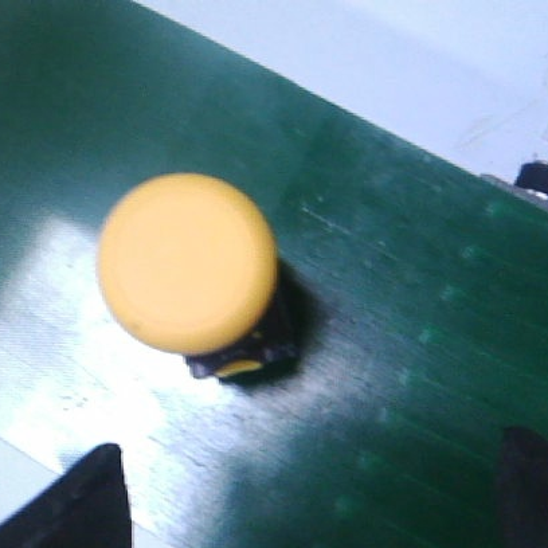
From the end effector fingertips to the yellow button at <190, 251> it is 5.5 centimeters.
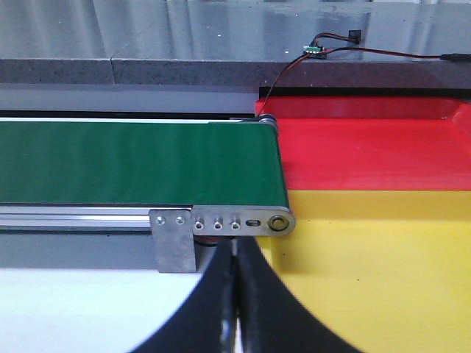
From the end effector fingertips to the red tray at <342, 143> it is 43.0 centimeters.
